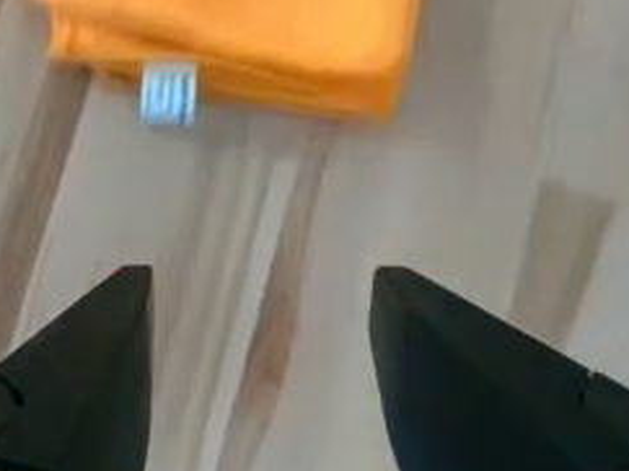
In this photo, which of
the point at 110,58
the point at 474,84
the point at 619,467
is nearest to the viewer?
the point at 619,467

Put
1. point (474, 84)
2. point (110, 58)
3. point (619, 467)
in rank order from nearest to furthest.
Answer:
point (619, 467), point (110, 58), point (474, 84)

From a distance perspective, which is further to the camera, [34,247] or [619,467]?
[34,247]

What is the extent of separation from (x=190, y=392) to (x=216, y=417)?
0.013m

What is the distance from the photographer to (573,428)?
0.229 ft

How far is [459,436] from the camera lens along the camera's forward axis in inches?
3.32

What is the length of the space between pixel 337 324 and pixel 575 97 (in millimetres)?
131

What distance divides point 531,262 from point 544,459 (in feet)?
0.903

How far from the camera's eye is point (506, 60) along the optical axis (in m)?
0.341

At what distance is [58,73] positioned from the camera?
310 mm

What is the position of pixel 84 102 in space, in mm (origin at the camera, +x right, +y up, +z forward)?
(-89, 51, 311)

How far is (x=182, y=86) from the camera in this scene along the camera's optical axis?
12.01 inches

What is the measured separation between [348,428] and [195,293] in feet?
0.246

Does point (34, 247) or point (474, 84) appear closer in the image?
point (34, 247)

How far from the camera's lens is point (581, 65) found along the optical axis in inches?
13.60

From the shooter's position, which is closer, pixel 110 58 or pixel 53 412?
pixel 53 412

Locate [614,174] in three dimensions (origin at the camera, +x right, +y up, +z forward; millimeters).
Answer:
(116, 25, 345)

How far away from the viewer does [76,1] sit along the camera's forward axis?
0.292 metres

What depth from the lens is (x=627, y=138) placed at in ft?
1.137

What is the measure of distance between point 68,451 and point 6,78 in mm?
276

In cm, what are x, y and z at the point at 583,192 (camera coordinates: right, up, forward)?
(10.3, 1.7, 34.2)

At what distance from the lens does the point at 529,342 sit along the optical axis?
0.087 metres

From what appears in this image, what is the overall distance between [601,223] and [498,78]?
0.069 metres
